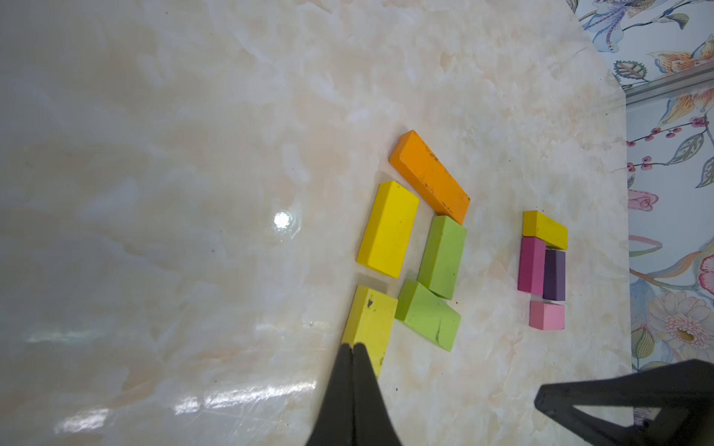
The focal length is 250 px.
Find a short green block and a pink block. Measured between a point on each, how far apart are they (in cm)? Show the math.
Short green block: at (425, 313), depth ~ 18.8 cm
Pink block: at (546, 313), depth ~ 29.5 cm
Difference across the image ~ 17.9 cm
Depth difference = 29.5 - 18.8 = 10.7 cm
Total distance = sqrt(difference across the image**2 + depth difference**2) = sqrt(17.9**2 + 10.7**2) = 20.9 cm
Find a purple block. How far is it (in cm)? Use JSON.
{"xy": [554, 277], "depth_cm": 31.5}
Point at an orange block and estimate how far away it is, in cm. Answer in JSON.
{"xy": [415, 161], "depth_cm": 19.2}
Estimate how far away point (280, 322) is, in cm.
14.6
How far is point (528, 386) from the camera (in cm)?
29.3
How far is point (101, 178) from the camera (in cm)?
11.0
